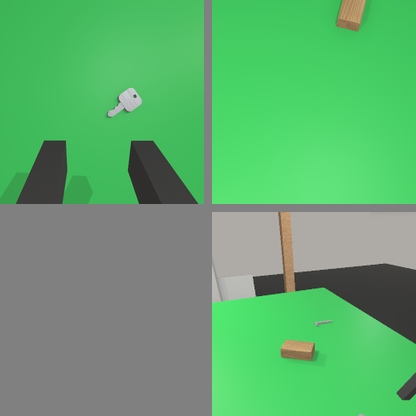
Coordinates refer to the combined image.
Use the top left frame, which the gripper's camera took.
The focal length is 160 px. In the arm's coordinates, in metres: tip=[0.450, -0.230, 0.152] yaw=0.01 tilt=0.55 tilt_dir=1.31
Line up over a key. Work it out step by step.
Key: pixel (126, 102)
Going straight down, the gripper lands at: (84, 147)
Error right in the image ≈ 0.046 m
Error up in the image ≈ 0.048 m
Image right, in the arm's axes = (cos(yaw), sin(yaw)) = (cos(0.01), sin(0.01)) = (1.000, 0.010)
Image up, in the arm's axes = (-sin(yaw), cos(yaw)) = (-0.010, 1.000)
Move = error right × image right + error up × image up = 0.046 × (1.000, 0.010) + 0.048 × (-0.010, 1.000) = (0.046, 0.048) m
Goal = tip + move = (0.450, -0.230) + (0.046, 0.048) = (0.496, -0.182) m
Length of the move = √(0.046² + 0.048²) = 0.066 m
Already lined up (within 0.02 m)? 0.066 ≥ 0.02, so no
